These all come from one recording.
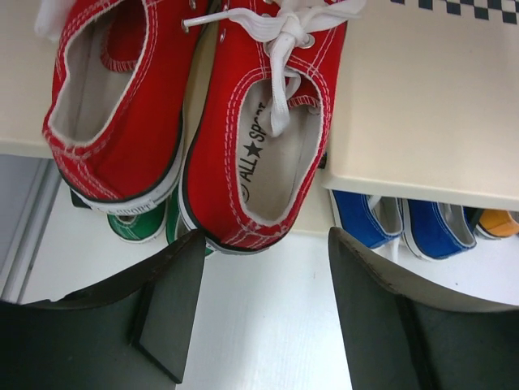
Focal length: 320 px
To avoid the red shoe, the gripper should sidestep right.
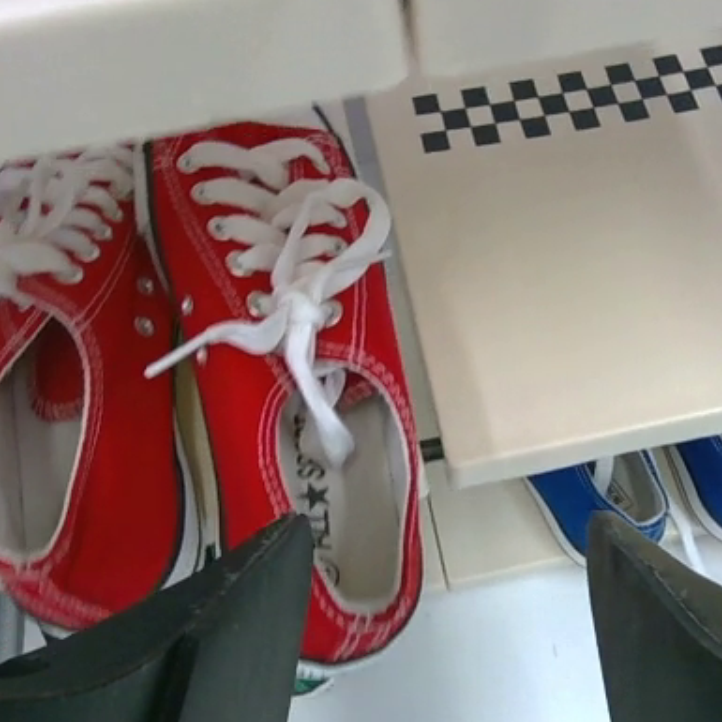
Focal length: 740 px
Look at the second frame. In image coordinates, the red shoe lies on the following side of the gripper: left.
